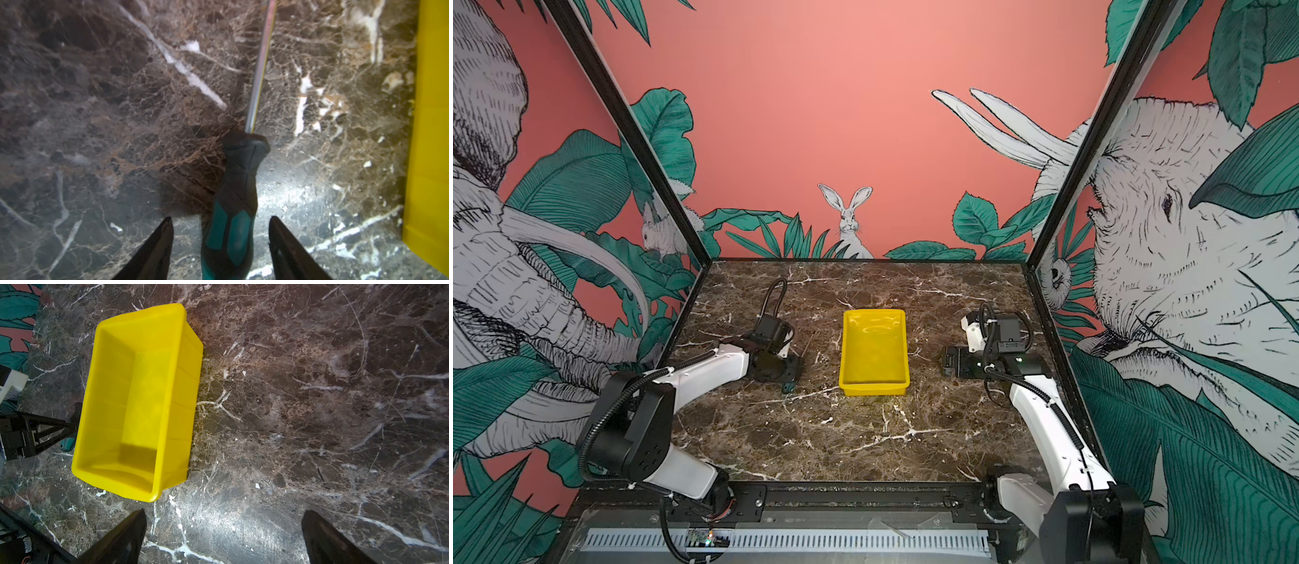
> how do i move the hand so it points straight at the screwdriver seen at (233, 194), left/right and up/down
right: 0.2 inches; up: 0.9 inches
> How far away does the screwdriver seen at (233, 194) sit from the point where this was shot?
about 3.4 inches
